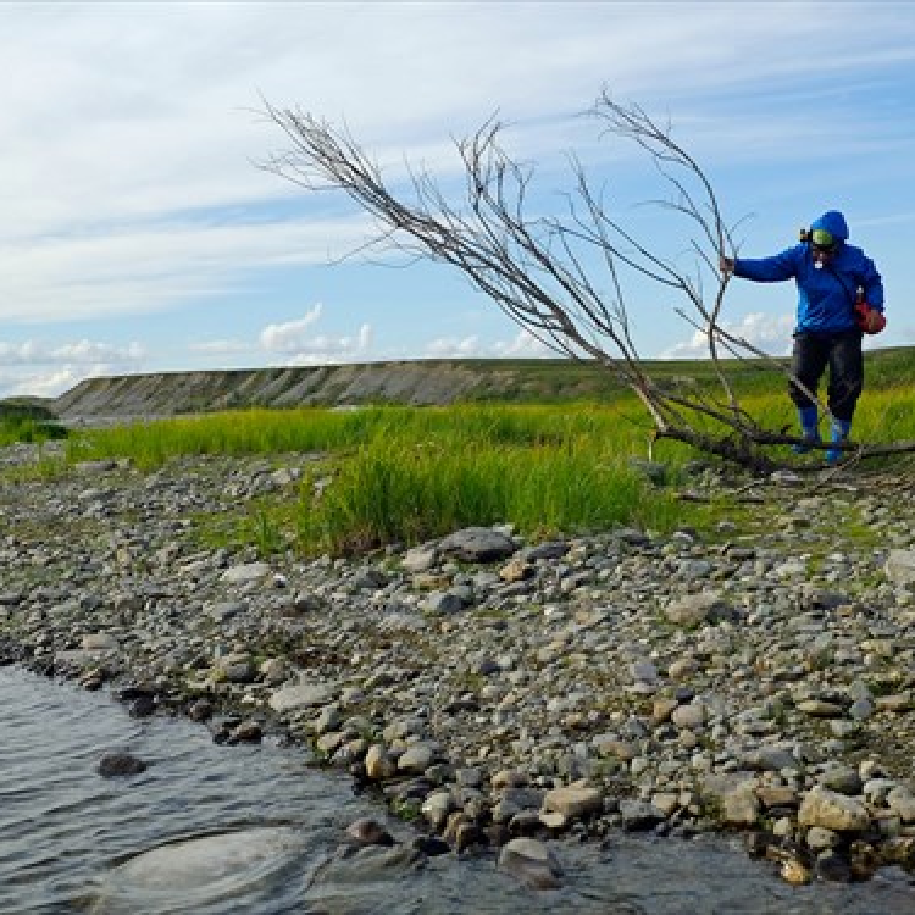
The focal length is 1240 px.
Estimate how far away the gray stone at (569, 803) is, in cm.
489.5
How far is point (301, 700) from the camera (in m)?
6.62
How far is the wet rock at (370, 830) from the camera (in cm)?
484.4
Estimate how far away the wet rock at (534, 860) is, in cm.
447.3
